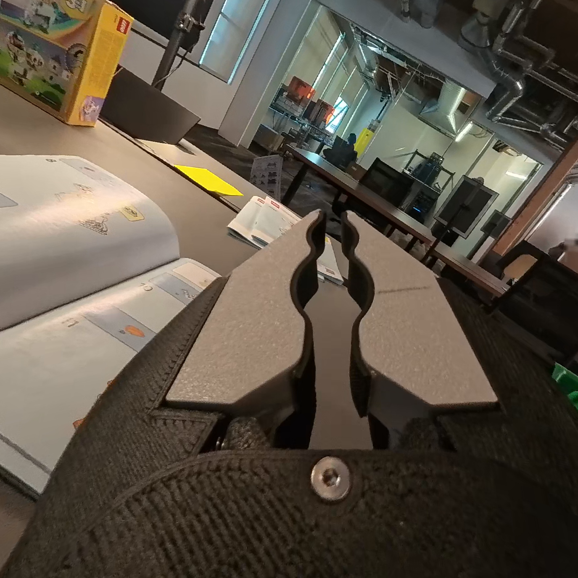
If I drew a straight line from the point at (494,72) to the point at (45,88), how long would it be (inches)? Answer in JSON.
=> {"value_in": 197.5}
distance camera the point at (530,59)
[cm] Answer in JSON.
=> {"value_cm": 337.9}
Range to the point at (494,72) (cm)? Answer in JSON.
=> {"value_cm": 362.5}
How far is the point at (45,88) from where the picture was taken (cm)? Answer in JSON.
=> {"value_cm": 39.6}
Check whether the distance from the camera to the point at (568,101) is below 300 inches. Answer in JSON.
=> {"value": true}
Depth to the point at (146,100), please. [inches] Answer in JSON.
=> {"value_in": 22.2}
